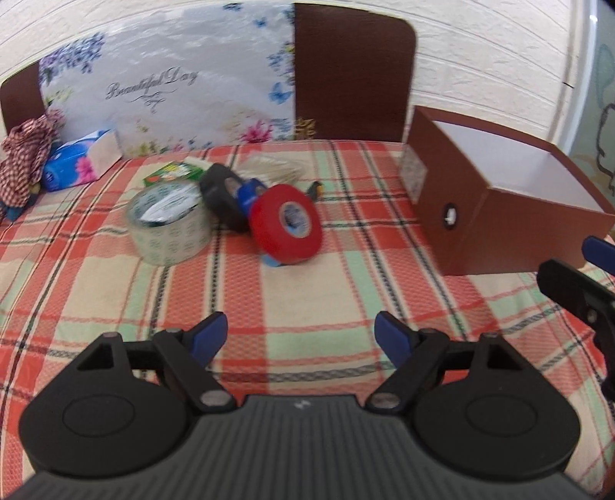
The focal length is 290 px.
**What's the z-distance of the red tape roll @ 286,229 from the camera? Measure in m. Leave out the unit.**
0.245

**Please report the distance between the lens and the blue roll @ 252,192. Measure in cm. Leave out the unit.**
26.8

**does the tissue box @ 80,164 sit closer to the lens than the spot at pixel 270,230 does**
No.

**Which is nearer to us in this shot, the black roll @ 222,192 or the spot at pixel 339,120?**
black roll @ 222,192

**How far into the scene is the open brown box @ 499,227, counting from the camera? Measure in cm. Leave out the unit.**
20.4

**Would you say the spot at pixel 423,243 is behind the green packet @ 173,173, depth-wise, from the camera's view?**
No.

